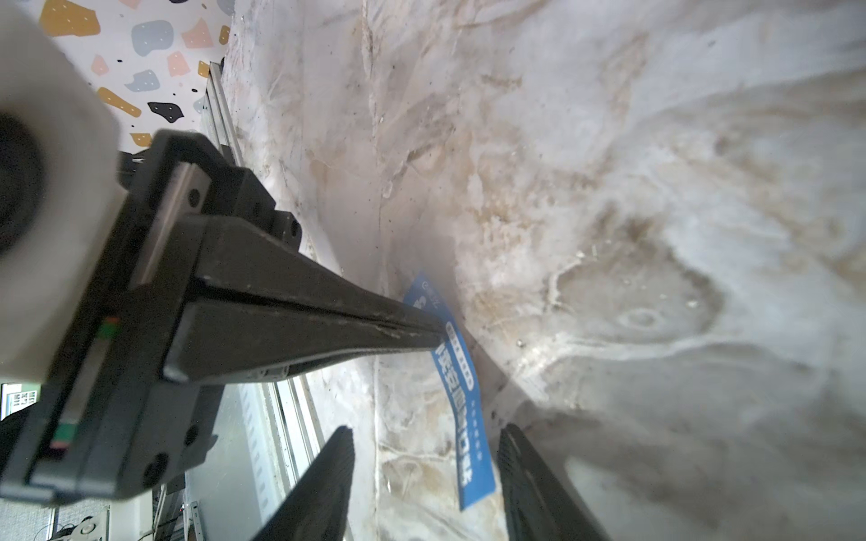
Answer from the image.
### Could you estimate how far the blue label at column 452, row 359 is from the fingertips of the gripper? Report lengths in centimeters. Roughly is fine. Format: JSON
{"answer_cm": 3}

